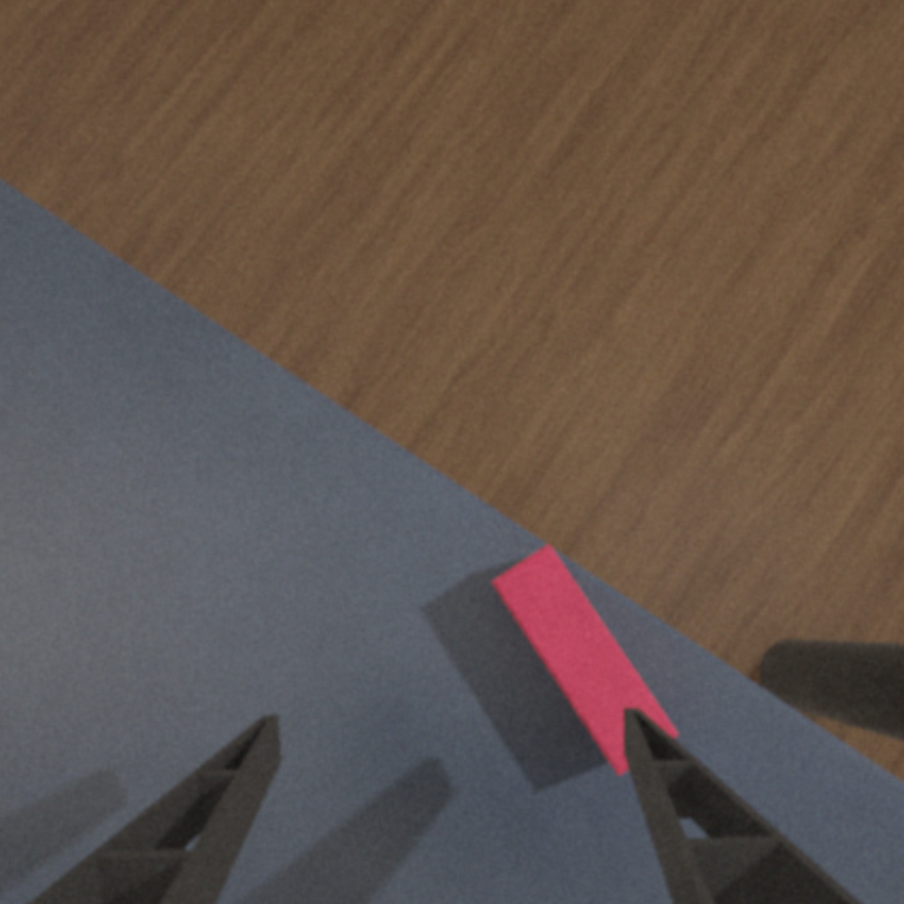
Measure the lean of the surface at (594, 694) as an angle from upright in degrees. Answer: 90°
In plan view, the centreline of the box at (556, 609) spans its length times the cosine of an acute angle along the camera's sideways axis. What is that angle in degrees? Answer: 57°
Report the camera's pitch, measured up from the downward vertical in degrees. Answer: 14°
